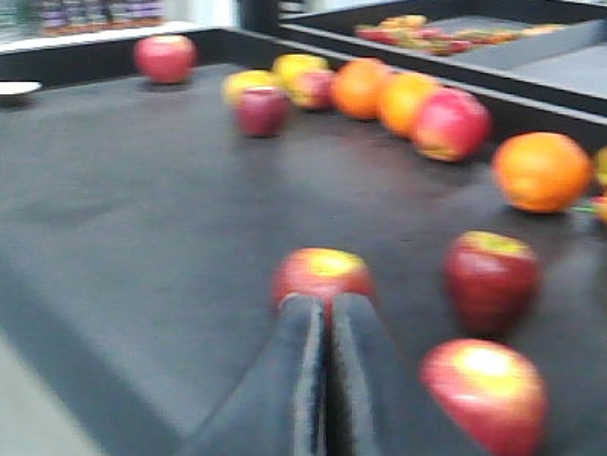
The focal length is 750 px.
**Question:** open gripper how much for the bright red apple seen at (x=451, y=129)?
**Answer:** 9.6 cm

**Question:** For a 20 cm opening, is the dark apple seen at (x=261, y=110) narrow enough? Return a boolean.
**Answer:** true

